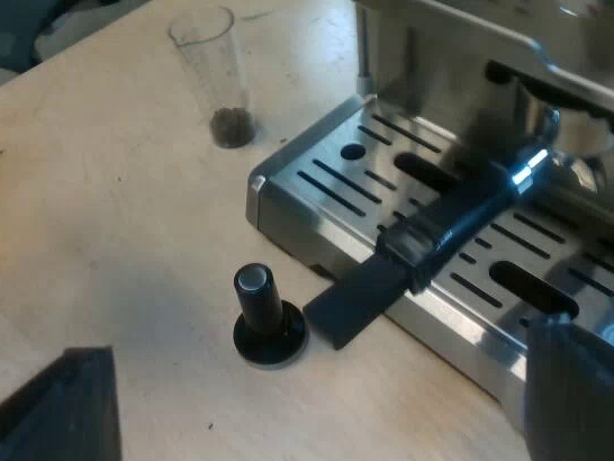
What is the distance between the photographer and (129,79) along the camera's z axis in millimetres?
699

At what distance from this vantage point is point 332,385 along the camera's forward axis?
17.45 inches

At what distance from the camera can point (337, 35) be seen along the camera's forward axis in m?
0.70

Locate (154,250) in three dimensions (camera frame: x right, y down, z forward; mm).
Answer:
(-120, 16, 543)

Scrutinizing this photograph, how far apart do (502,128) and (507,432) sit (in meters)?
0.19

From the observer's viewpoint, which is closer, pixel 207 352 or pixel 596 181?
pixel 596 181

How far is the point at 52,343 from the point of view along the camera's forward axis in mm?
497

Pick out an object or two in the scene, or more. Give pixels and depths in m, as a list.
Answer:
- holder [445, 227]: 0.307 m
- tamper [265, 323]: 0.442 m

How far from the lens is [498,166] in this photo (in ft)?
1.08

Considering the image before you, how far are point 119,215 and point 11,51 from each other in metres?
0.83

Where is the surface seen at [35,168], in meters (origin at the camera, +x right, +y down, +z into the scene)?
(-0.246, -0.057, 0.628)

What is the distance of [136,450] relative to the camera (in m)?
0.43

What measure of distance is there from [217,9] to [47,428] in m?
0.51

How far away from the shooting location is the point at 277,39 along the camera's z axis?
71.0 centimetres

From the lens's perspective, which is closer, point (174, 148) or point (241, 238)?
point (241, 238)

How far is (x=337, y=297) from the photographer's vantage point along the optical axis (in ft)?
0.96

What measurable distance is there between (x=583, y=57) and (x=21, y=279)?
0.45 metres

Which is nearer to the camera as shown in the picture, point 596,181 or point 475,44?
point 475,44
